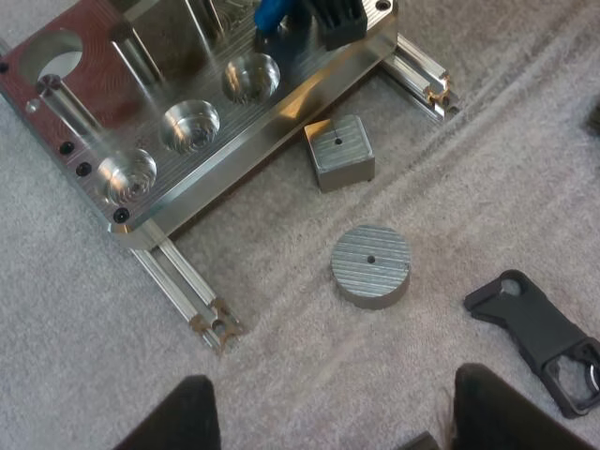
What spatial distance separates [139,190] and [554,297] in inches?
10.73

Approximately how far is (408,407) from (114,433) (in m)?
0.19

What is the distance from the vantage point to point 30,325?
1.322ft

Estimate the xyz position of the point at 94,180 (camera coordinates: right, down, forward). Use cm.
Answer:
(-14.1, -3.6, 37.2)

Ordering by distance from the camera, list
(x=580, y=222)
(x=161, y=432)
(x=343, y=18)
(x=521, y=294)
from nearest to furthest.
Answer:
(x=161, y=432) < (x=343, y=18) < (x=521, y=294) < (x=580, y=222)

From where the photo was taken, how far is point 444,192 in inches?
15.64

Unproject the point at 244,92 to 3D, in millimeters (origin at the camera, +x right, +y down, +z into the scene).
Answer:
(-45, -97, 385)

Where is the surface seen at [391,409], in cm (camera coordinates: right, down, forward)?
(4.9, 10.5, 34.8)

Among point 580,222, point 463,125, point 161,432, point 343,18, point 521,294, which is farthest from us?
point 463,125

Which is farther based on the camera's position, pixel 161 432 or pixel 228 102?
pixel 228 102

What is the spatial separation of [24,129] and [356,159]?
0.920 ft

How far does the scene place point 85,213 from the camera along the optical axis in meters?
0.43

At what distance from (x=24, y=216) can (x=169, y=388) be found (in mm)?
182

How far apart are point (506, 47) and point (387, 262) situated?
204 millimetres

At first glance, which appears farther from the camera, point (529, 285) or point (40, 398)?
point (40, 398)

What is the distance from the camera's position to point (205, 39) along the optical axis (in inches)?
15.83

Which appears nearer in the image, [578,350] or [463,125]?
[578,350]

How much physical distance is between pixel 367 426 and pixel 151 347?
0.498 ft

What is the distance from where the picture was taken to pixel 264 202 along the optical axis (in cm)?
41.4

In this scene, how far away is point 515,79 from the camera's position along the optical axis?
0.42 meters

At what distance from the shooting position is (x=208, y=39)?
402 mm

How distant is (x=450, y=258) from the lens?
14.93 inches

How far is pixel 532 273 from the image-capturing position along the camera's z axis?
1.208 ft
